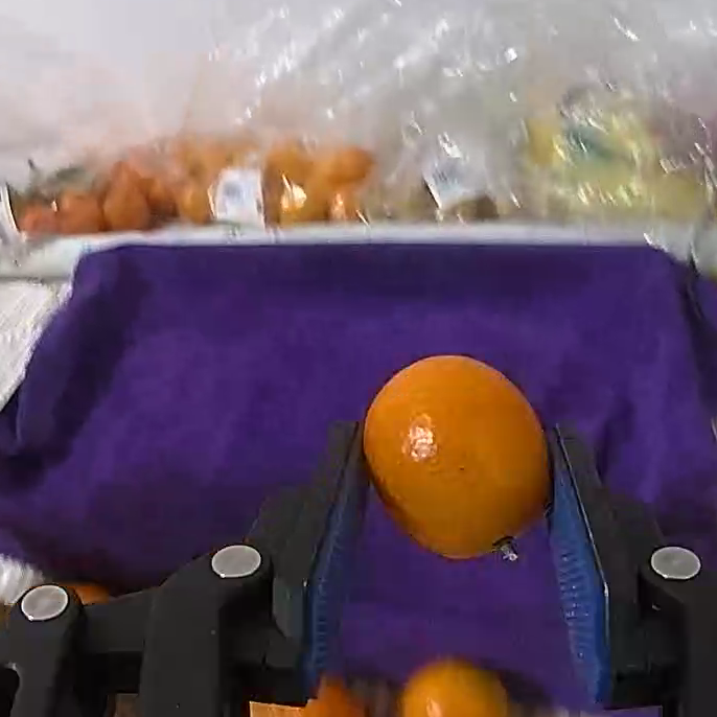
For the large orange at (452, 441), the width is 3 centimeters.
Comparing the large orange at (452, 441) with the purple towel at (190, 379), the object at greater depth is the purple towel.
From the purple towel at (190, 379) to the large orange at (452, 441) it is 26 centimeters.
